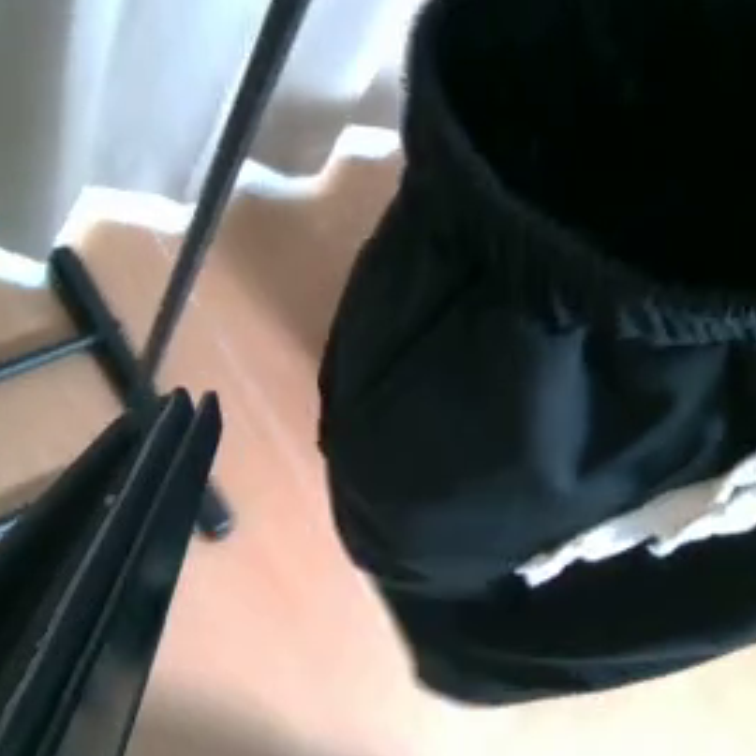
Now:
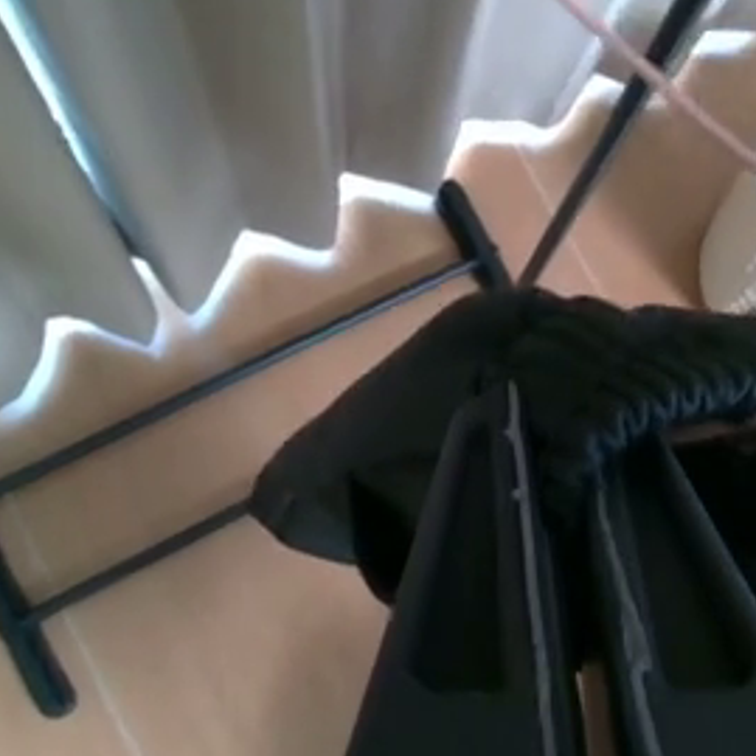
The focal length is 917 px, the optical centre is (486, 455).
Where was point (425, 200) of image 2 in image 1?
[35, 270]
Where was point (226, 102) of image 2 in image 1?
out of view
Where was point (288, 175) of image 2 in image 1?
out of view
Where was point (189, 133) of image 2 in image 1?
out of view
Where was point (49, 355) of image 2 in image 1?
out of view
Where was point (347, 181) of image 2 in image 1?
out of view
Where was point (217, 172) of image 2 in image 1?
out of view
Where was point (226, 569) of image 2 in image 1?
out of view
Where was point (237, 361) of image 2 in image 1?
out of view
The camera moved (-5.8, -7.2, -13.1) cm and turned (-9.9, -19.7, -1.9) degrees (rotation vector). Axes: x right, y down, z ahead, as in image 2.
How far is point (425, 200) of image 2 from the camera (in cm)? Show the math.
Same point in image 1: (35, 270)
Lens distortion: small
Corrected for the turn = (35, 270) rotated by (9.9, 19.7, 1.9) degrees = (378, 114)
Disparity in y = 114 - 200 = -86 px
Pixels from centre = 114 - 455 = -341 px
Depth = (focal length * move down - pixels from centre * move ahead) / disparity = (917 * (-7.2) - (-341) * (-13.1)) / (-86) = (-6602.4 - 4467.1) / (-86) = -11069.5 / (-86) = 128.7 cm
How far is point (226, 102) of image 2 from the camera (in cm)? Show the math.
Same point in image 1: out of view, so can't triangulate
Depth by eye ≈ 88.8 cm
